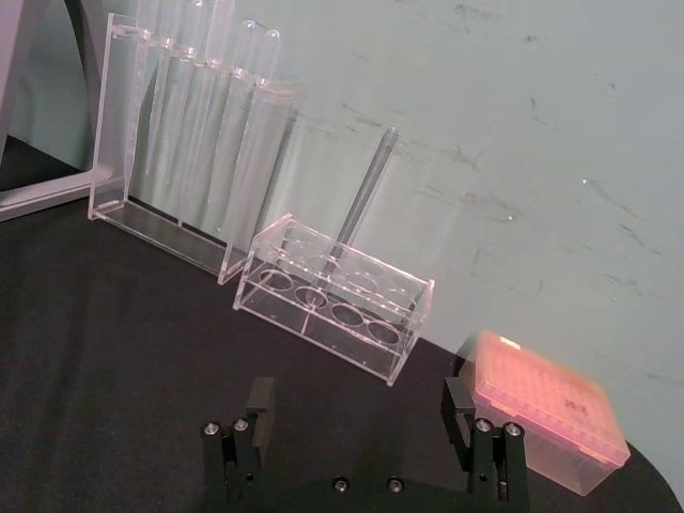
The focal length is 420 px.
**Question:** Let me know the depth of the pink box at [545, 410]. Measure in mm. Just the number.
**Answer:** 317

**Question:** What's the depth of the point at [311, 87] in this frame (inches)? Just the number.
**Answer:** 15.0

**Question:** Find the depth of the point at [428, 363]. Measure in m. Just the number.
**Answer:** 0.404

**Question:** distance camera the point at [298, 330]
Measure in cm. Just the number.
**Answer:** 37.2

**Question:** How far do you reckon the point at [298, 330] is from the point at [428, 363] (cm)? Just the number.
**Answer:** 13.1

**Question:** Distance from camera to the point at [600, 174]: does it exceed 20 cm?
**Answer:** Yes.

